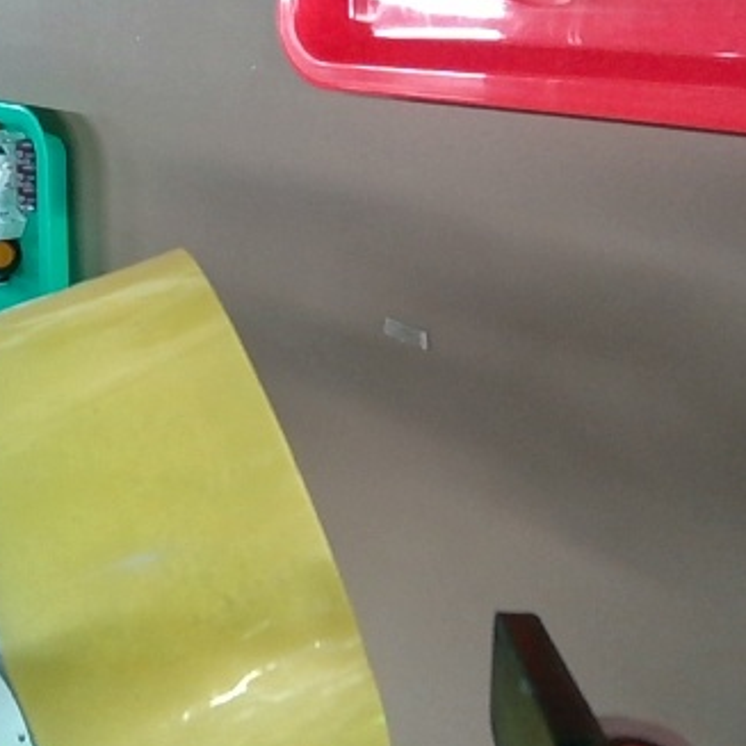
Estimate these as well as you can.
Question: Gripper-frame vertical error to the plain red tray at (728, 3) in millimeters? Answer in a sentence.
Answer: Seen from the wrist camera, the plain red tray sits off the gripper axis vertically, at 150 mm up.

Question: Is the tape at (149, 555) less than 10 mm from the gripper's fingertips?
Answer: No.

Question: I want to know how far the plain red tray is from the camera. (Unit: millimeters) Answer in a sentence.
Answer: The range from the camera to the plain red tray is 310 mm.

